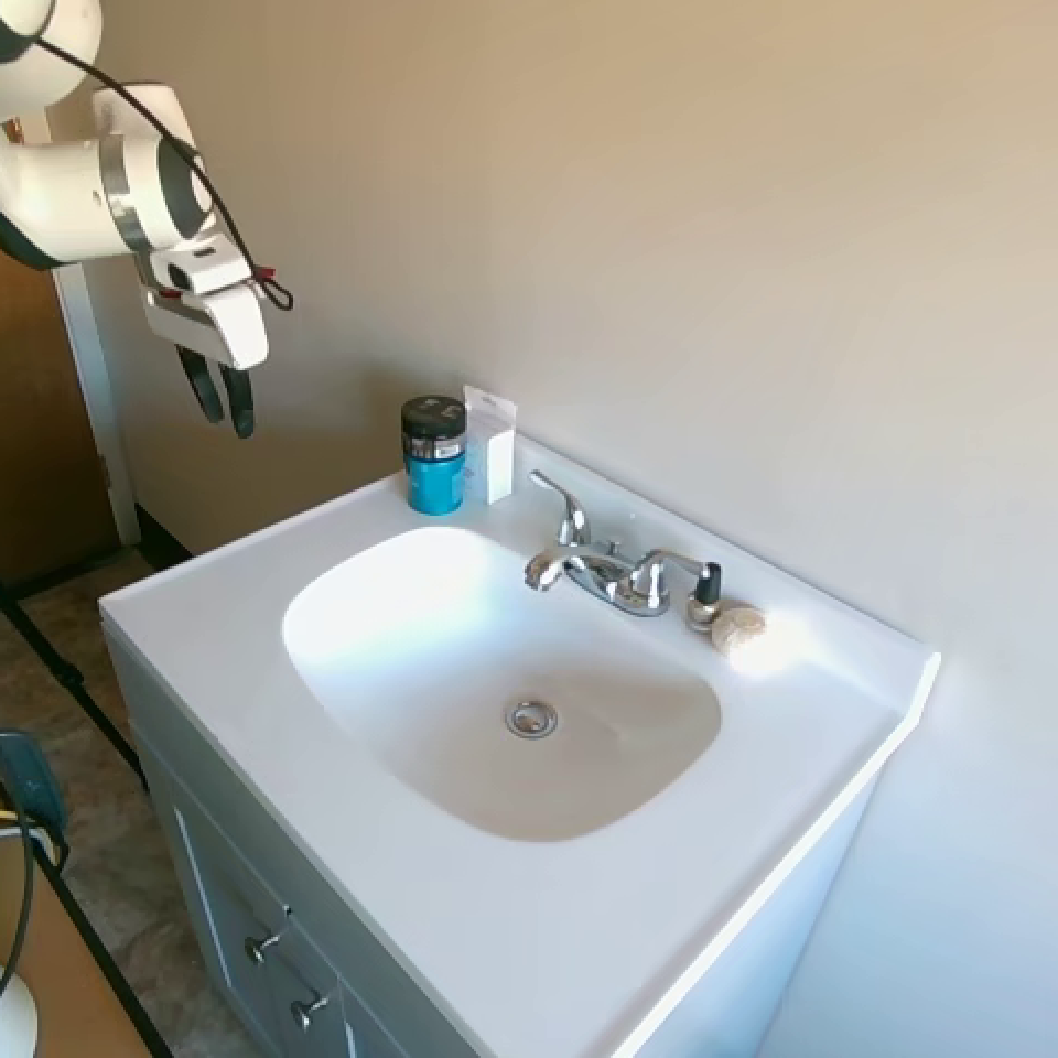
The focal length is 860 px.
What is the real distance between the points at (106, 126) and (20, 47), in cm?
43.4
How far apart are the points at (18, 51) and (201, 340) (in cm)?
50.9
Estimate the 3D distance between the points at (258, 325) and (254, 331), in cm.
0.8
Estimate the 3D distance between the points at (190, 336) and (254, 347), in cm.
9.7
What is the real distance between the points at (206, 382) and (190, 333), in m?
0.078
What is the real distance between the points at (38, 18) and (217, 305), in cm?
44.5
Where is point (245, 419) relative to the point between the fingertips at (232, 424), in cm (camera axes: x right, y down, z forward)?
2.5, -0.1, -3.3
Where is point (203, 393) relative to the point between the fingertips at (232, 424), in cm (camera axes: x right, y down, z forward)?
-3.0, -3.4, -0.8
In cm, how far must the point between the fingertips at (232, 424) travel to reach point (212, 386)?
4.7
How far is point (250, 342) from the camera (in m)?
0.838
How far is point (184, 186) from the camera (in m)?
0.719
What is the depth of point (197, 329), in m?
0.871
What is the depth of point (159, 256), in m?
0.816
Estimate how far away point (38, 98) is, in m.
0.539
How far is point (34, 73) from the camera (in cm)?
51.4
